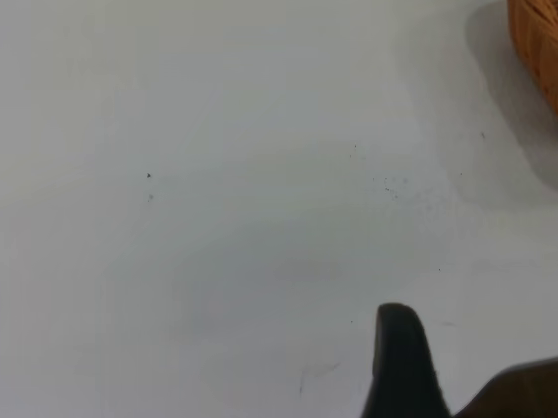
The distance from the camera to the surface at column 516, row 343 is 41.6 centimeters.
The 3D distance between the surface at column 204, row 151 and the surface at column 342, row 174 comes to 11.6 centimeters.
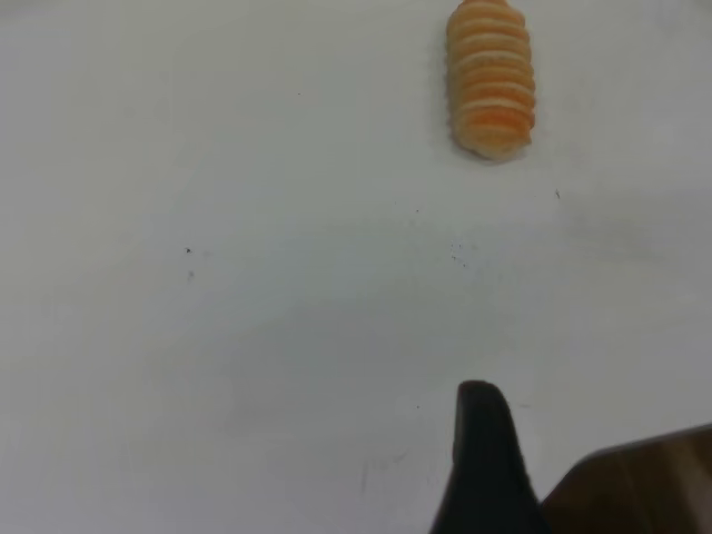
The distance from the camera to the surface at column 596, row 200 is 49.4 centimeters.
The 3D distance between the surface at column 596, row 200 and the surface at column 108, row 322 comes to 35.5 centimeters.
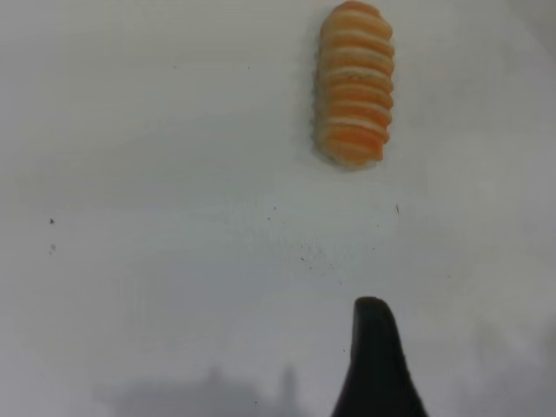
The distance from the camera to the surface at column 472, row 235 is 44.5 centimeters.
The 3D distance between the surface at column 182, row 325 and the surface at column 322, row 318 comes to 10.5 centimeters.
